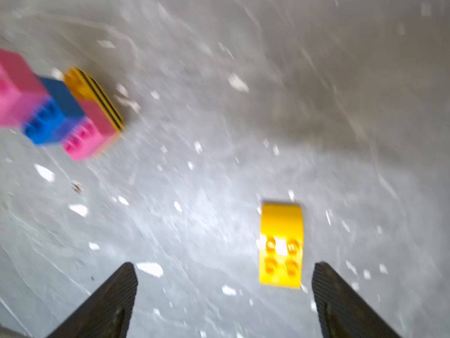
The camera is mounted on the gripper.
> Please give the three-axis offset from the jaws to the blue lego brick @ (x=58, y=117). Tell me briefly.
Head 106 millimeters left, 42 millimeters up and 72 millimeters forward.
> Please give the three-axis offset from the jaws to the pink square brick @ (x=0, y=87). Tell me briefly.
Head 124 millimeters left, 62 millimeters up and 60 millimeters forward.
